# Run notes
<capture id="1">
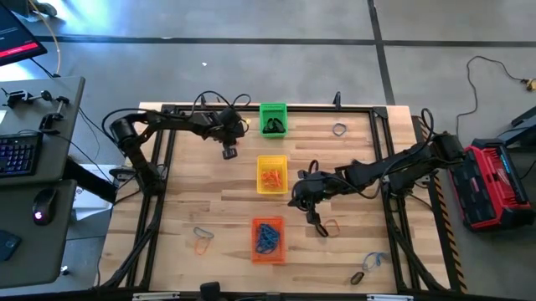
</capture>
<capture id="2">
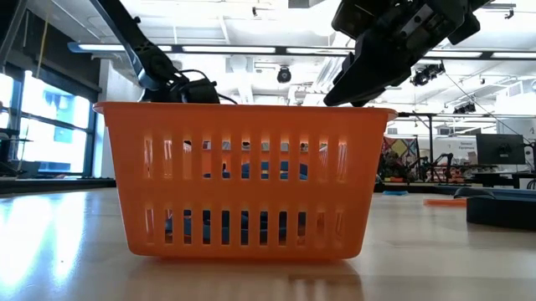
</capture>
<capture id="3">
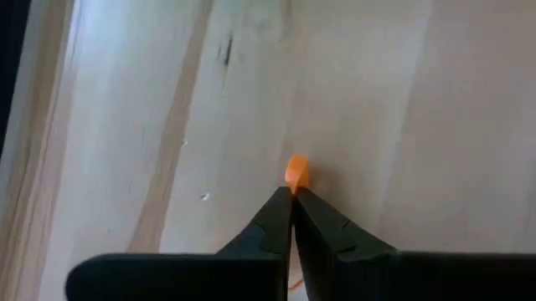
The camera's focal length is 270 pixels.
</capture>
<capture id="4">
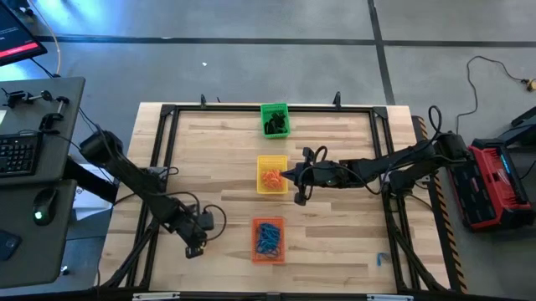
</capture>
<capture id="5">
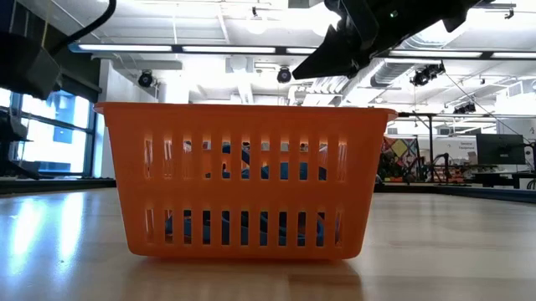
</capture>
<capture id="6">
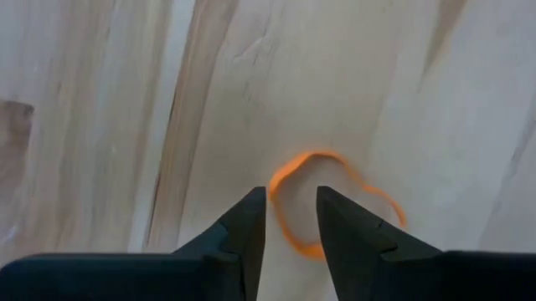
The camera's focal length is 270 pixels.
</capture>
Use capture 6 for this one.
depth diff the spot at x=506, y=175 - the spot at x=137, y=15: 56 mm
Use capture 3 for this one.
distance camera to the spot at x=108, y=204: 124 mm
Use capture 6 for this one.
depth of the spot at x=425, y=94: 129 mm
